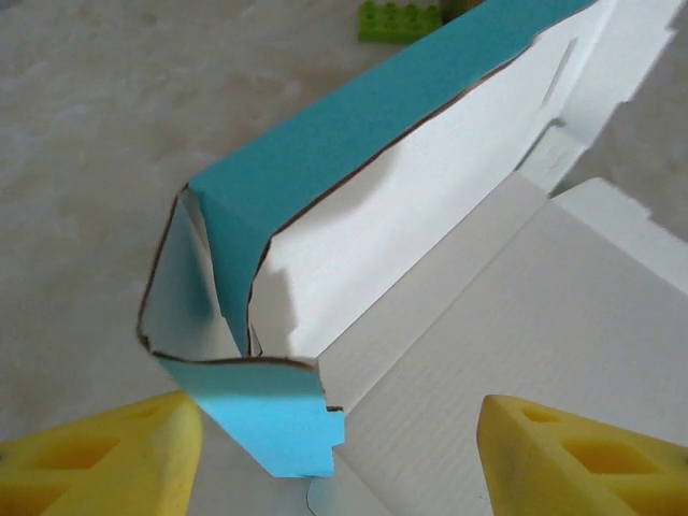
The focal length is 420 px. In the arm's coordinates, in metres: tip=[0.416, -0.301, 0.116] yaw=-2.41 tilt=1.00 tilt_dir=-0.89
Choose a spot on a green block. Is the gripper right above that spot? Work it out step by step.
Green block: pixel (383, 24)
Where the gripper would land: (326, 452)
Error right in the image ≈ 0.037 m
Error up in the image ≈ 0.293 m
Image right, in the arm's axes = (cos(yaw), sin(yaw)) = (cos(-2.41), sin(-2.41)) = (-0.744, -0.668)
Image up, in the arm's axes = (-sin(yaw), cos(yaw)) = (0.668, -0.744)
Move = error right × image right + error up × image up = 0.037 × (-0.744, -0.668) + 0.293 × (0.668, -0.744) = (0.168, -0.243) m
New position = tip + move = (0.416, -0.301) + (0.168, -0.243) = (0.584, -0.544) m
Distance to move = √(0.168² + (-0.243)²) = 0.295 m
Lined up (within 0.02 m)? 0.295 ≥ 0.02, so no
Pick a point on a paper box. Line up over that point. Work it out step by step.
Paper box: pixel (478, 290)
Where the gripper would land: (326, 452)
Error right in the image ≈ 0.079 m
Error up in the image ≈ 0.082 m
Image right, in the arm's axes = (cos(yaw), sin(yaw)) = (cos(-2.41), sin(-2.41)) = (-0.744, -0.668)
Image up, in the arm's axes = (-sin(yaw), cos(yaw)) = (0.668, -0.744)
Move = error right × image right + error up × image up = 0.079 × (-0.744, -0.668) + 0.082 × (0.668, -0.744) = (-0.004, -0.114) m
New position = tip + move = (0.416, -0.301) + (-0.004, -0.114) = (0.412, -0.415) m
Distance to move = √((-0.004)² + (-0.114)²) = 0.114 m
Already lined up (within 0.02 m)? 0.114 ≥ 0.02, so no
